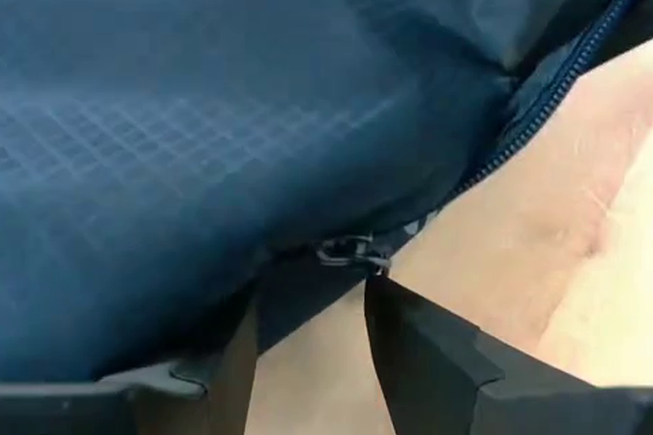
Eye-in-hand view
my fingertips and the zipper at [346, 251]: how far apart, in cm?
1.5 cm
